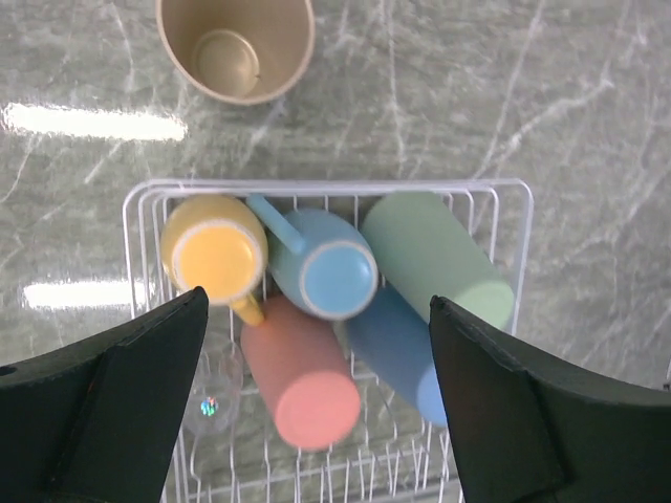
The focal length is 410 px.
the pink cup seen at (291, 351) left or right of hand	left
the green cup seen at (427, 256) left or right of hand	right
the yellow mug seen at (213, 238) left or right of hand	left
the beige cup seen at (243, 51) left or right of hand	left
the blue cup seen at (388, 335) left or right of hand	right
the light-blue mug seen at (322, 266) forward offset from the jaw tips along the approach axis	0.092 meters
